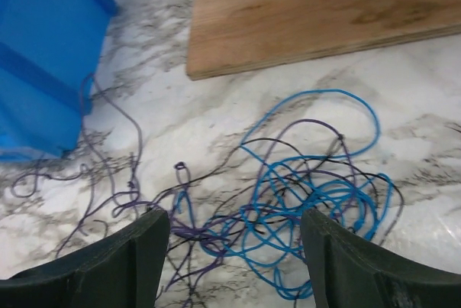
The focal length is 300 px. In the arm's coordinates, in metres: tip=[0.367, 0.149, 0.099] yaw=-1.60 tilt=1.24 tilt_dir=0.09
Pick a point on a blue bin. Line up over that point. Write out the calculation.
Blue bin: pixel (51, 31)
Spot straight below the gripper: (276, 240)
Error right in the picture ≈ -0.193 m
Error up in the picture ≈ 0.201 m
Picture right, in the arm's axes = (cos(yaw), sin(yaw)) = (cos(-1.60), sin(-1.60)) = (-0.029, -1.000)
Picture up, in the arm's axes = (-sin(yaw), cos(yaw)) = (1.000, -0.029)
Move = error right · picture right + error up · picture up = -0.193 · (-0.029, -1.000) + 0.201 · (1.000, -0.029) = (0.207, 0.187) m
Goal = tip + move = (0.367, 0.149) + (0.207, 0.187) = (0.574, 0.336) m
Length of the move = √(0.207² + 0.187²) = 0.279 m
Lined up to begin with (within 0.02 m)? 0.279 ≥ 0.02, so no
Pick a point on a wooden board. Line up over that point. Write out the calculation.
Wooden board: pixel (243, 31)
Spot straight below the gripper: (276, 240)
Error right in the picture ≈ -0.015 m
Error up in the picture ≈ 0.187 m
Picture right, in the arm's axes = (cos(yaw), sin(yaw)) = (cos(-1.60), sin(-1.60)) = (-0.029, -1.000)
Picture up, in the arm's axes = (-sin(yaw), cos(yaw)) = (1.000, -0.029)
Move = error right · picture right + error up · picture up = -0.015 · (-0.029, -1.000) + 0.187 · (1.000, -0.029) = (0.187, 0.010) m
Goal = tip + move = (0.367, 0.149) + (0.187, 0.010) = (0.554, 0.159) m
Length of the move = √(0.187² + 0.010²) = 0.187 m
Lined up to begin with (within 0.02 m)? 0.187 ≥ 0.02, so no
